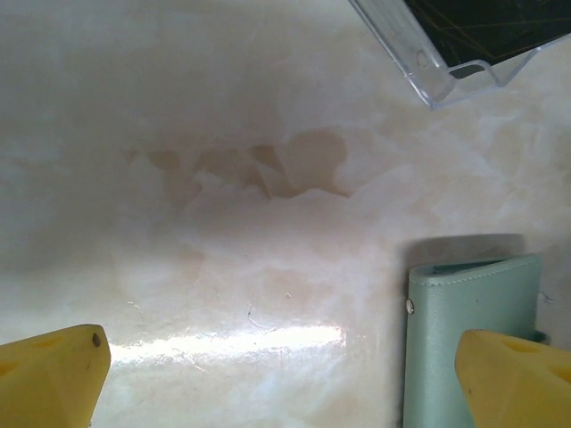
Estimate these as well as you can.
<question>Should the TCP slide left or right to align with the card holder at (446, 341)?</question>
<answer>Right!</answer>
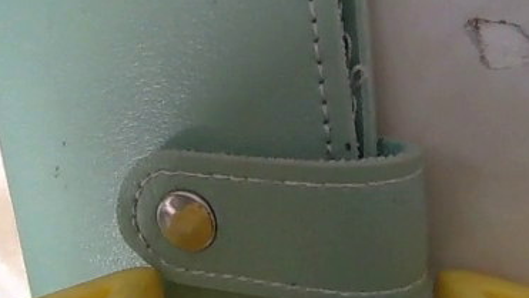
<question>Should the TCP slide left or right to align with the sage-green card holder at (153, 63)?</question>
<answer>Left!</answer>
